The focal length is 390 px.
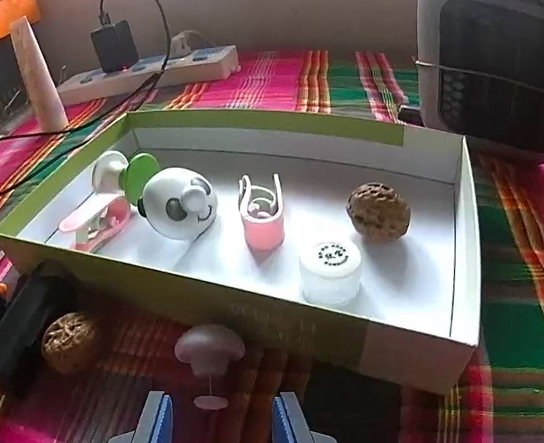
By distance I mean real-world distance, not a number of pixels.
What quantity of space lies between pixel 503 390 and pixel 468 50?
0.21 metres

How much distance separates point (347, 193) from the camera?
0.23m

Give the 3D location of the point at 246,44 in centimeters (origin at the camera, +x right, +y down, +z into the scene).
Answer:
(-3.0, -27.9, 56.2)

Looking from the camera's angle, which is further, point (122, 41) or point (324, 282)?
point (122, 41)

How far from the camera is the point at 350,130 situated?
236mm

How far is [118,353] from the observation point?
15.5 cm

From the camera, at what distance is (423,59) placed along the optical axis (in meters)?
0.25

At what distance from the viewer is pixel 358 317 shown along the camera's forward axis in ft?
0.39

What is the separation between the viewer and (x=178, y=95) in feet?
1.34

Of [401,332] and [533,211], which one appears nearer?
[401,332]

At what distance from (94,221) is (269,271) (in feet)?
0.34

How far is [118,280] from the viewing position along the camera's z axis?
157 mm

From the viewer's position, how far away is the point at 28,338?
139 millimetres

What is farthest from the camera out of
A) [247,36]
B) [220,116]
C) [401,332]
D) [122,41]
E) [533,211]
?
[247,36]

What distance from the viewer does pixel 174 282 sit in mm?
142

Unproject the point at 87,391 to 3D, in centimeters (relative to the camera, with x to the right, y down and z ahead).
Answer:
(-7.9, 7.1, 14.0)

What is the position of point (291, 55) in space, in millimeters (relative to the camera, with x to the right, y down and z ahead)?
(32, -226, 495)

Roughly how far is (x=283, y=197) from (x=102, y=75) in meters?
0.38

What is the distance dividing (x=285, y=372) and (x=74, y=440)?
0.300ft

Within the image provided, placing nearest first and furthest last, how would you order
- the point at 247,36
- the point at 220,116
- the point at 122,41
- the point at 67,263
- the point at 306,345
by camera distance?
1. the point at 306,345
2. the point at 67,263
3. the point at 220,116
4. the point at 122,41
5. the point at 247,36

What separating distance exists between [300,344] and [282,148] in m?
0.15

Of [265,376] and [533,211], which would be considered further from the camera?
[533,211]

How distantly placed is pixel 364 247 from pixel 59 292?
0.495 feet
